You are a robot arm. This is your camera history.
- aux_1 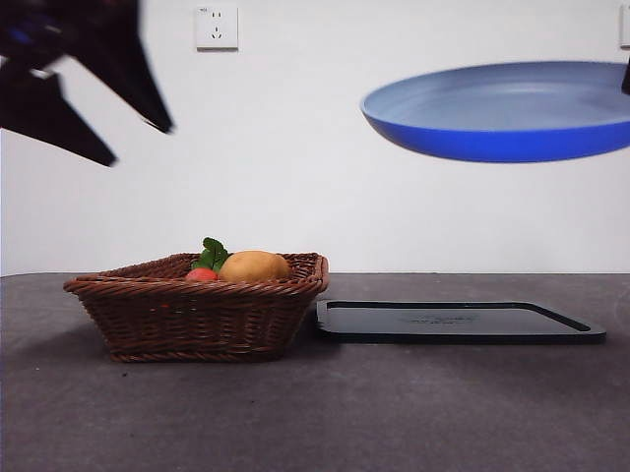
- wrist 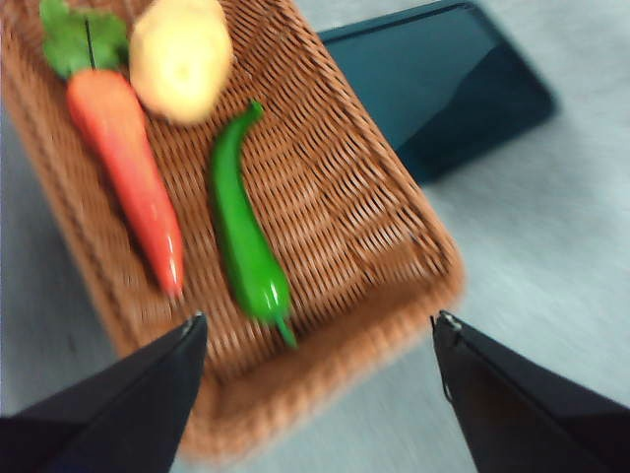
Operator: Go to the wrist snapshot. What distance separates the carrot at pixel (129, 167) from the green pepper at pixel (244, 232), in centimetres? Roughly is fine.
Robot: 8
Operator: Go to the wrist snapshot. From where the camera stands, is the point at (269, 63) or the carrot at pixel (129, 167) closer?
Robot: carrot at pixel (129, 167)
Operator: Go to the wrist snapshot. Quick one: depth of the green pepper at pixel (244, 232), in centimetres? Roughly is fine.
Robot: 27
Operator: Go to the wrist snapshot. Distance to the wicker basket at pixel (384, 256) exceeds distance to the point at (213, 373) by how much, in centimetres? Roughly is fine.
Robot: 4
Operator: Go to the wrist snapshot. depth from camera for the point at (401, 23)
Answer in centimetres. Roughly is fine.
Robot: 44
